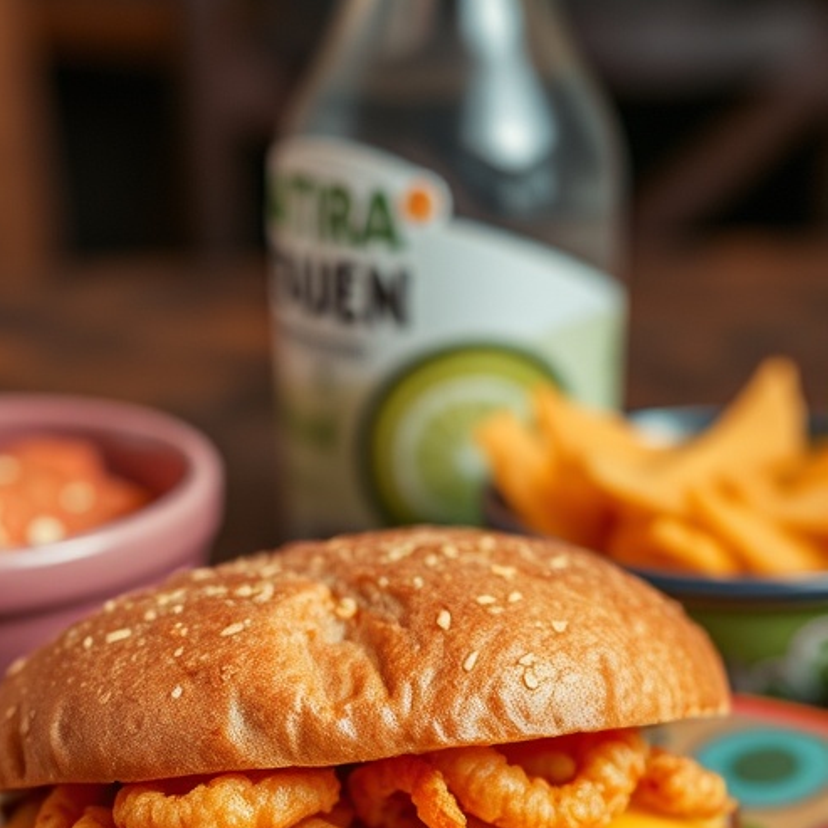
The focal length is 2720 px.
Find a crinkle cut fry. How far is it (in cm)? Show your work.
Position in the image: (224, 807)
Edges: (116, 822), (340, 791)
Size in the image = √((340 − 116)² + (822 − 791)²) = 226 px
Physical size ≈ 3.3 cm
Distance from the camera = focal length × physical size / size in the image = 2720 × 3.3 / 226 = 39.7 cm
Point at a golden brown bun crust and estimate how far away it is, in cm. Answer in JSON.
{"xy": [348, 660], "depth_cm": 40.8}
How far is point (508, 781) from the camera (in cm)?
40.6
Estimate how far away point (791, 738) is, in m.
0.531
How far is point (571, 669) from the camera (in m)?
0.408
